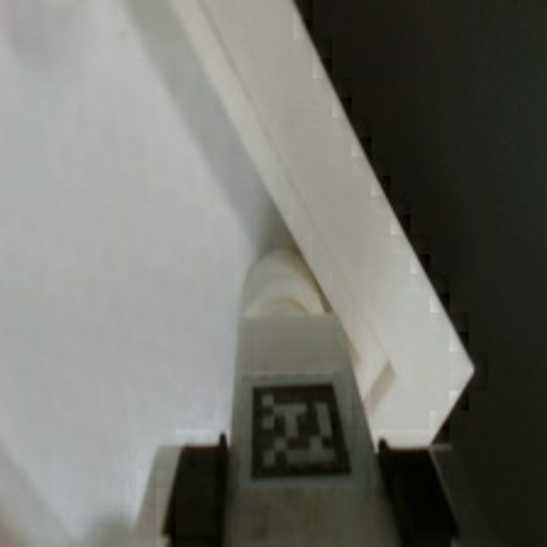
The z-distance from the camera to point x=489, y=501 is 17.2 cm.
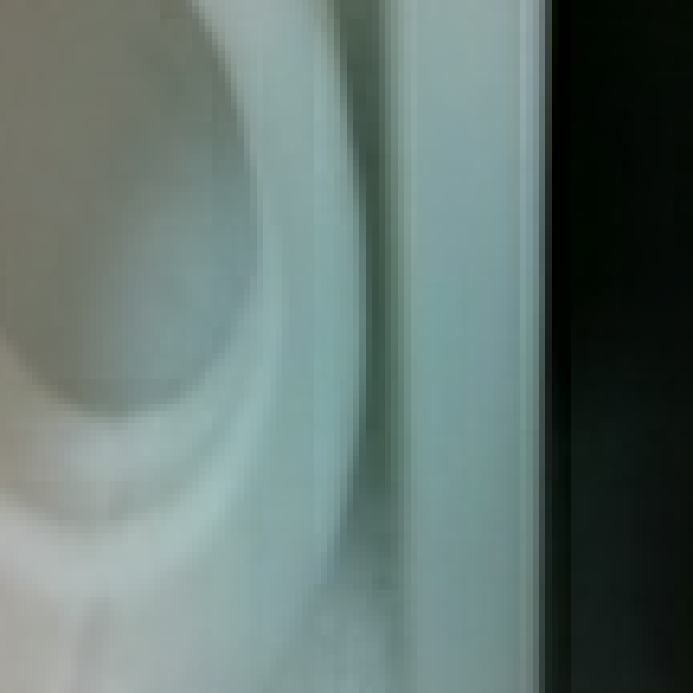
The z-distance from the camera to point x=150, y=9 is 7.4 cm.
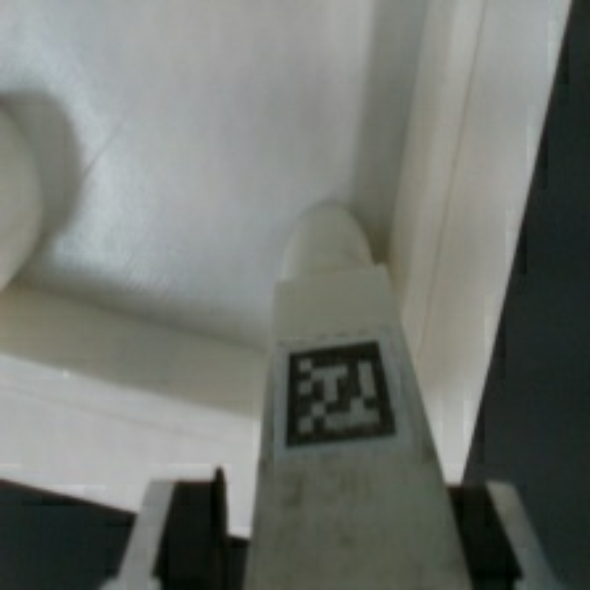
The z-distance from the camera to point x=304, y=430 is 7.0 cm.
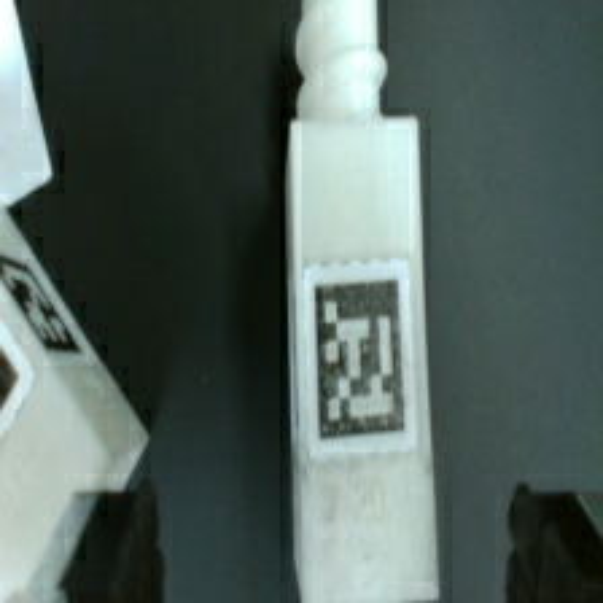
The z-distance from the camera to point x=160, y=380 is 12.1 cm.
